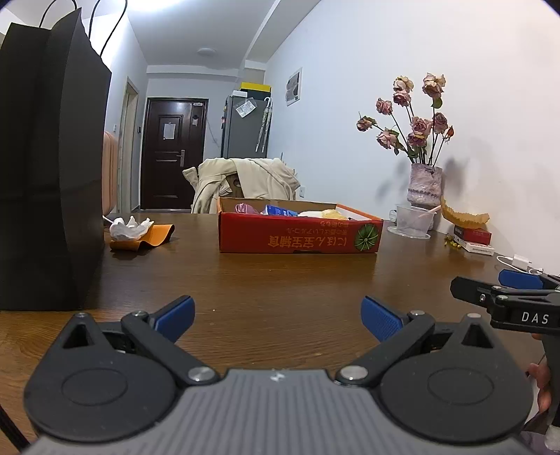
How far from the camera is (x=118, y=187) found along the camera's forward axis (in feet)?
10.639

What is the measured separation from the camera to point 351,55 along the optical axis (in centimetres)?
138.1

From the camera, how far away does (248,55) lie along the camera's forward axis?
3172 mm

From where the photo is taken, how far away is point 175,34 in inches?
101.31

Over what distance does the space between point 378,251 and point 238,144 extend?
291.9 cm

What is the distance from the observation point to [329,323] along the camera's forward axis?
26.5cm

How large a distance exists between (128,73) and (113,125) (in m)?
0.867

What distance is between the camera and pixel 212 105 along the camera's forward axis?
434.6cm

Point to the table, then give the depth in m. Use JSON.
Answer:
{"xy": [280, 280], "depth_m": 0.366}

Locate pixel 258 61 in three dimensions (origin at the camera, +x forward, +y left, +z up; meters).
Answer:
(3.357, 0.315, 2.618)

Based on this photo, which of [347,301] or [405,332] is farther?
[347,301]

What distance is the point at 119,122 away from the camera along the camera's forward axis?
278.7 centimetres

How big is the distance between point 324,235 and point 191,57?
4.395 metres

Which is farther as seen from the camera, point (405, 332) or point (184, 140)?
point (184, 140)

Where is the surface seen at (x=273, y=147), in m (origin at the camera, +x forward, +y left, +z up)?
(2.997, 0.071, 1.019)

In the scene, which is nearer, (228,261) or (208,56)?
(228,261)

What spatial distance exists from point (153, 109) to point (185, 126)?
0.731 metres

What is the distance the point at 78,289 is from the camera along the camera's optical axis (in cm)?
22.0
